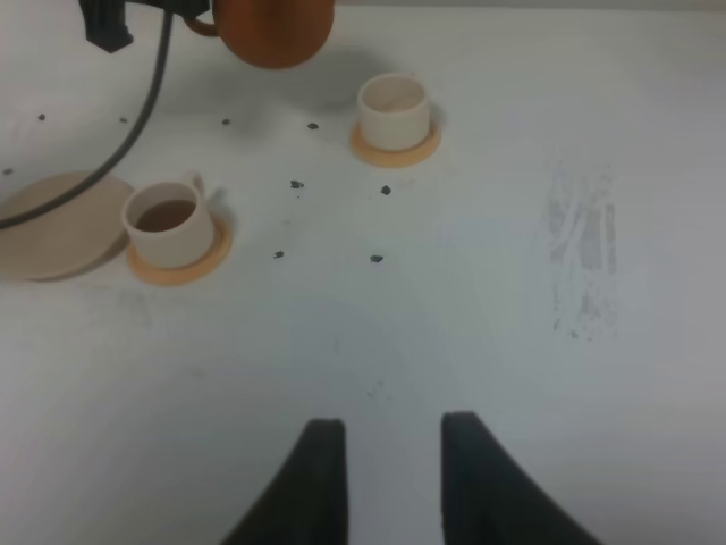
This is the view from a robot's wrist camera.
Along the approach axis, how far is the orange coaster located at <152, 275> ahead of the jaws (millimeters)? About 288 mm along the axis.
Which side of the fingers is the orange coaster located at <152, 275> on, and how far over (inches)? Roughly 5.1 in left.
